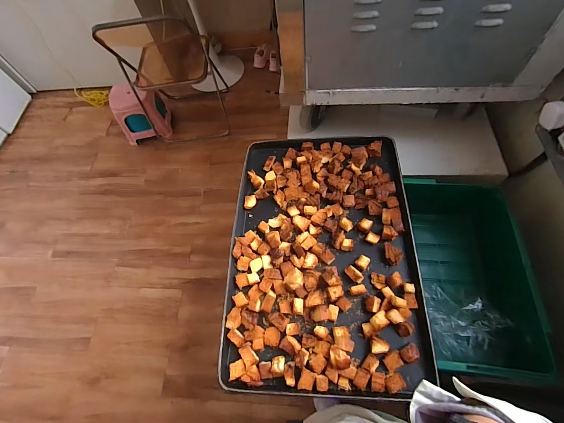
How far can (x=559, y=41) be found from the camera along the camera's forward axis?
534 millimetres

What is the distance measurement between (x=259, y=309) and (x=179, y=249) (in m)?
1.03

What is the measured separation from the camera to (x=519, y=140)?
2.550 feet

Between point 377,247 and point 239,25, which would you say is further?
point 239,25

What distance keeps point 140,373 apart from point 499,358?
131.4cm

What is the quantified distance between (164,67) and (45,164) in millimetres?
1034

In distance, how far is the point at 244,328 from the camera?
57.6 cm

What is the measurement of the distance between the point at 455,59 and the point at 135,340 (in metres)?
1.56

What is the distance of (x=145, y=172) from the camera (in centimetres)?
176.8

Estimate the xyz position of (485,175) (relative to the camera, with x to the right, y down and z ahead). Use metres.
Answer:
(0.540, -0.095, 0.749)

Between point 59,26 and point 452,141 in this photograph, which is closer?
point 452,141

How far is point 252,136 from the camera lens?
5.929ft

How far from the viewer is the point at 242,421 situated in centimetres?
113.4

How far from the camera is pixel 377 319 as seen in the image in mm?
539

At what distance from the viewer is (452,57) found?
23.02 inches

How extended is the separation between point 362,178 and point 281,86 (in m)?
0.30

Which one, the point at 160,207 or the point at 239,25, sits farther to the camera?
the point at 239,25

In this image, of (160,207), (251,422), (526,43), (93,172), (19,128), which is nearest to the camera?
(526,43)

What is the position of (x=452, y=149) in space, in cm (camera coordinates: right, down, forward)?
(48.1, -17.6, 79.8)

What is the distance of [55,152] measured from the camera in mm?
1946

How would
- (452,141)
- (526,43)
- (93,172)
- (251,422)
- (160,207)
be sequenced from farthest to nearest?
(93,172)
(160,207)
(251,422)
(452,141)
(526,43)

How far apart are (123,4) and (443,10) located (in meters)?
1.85

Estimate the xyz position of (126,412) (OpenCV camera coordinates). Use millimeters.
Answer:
(-642, 828, 1163)
